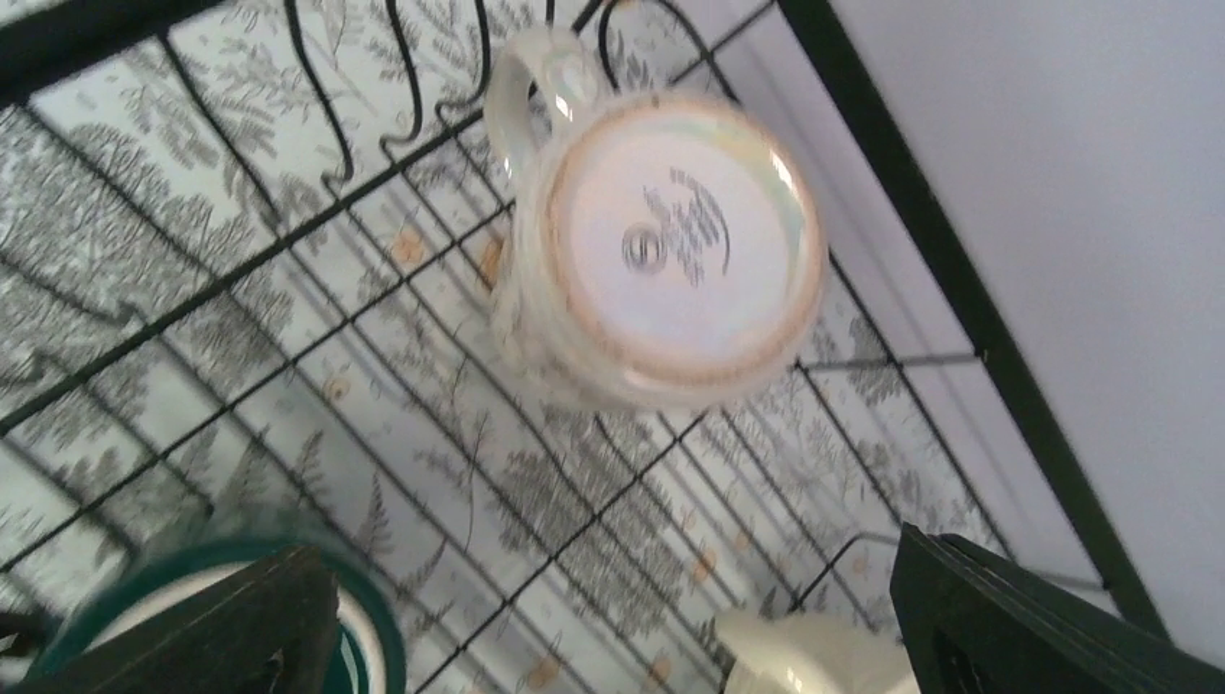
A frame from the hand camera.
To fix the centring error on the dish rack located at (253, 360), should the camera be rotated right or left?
left

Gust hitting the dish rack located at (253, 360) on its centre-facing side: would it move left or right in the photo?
left

